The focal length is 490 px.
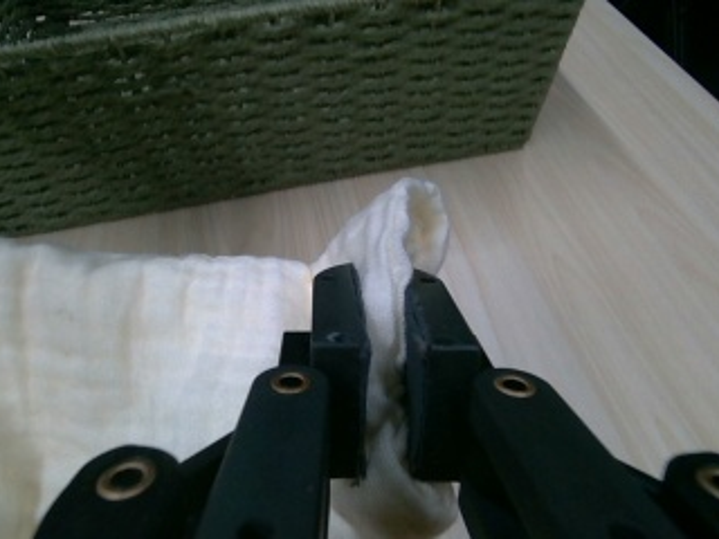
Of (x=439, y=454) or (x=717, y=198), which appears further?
(x=717, y=198)

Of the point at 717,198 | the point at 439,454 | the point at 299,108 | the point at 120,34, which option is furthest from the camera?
the point at 717,198

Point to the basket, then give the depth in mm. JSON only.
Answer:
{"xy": [221, 102], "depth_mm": 257}

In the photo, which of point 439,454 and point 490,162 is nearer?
point 439,454

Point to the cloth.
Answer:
(73, 371)

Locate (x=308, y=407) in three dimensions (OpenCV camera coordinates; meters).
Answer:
(-0.007, 0.018, 0.063)

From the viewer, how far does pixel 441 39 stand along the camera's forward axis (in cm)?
26.0

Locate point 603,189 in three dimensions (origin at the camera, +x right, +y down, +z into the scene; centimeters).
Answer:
(15.7, -5.2, 32.6)

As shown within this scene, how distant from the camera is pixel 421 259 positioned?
114 mm

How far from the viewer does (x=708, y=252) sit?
11.71 inches

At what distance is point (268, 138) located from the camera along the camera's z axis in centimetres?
28.5

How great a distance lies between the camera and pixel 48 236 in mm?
303

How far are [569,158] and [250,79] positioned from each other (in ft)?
0.73

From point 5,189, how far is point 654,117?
1.427ft

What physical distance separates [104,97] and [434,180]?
20.3 centimetres

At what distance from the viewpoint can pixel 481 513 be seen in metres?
0.07

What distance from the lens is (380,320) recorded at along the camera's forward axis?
93mm

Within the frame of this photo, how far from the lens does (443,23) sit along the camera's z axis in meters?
0.25

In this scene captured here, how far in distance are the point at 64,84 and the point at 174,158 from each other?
0.07 m
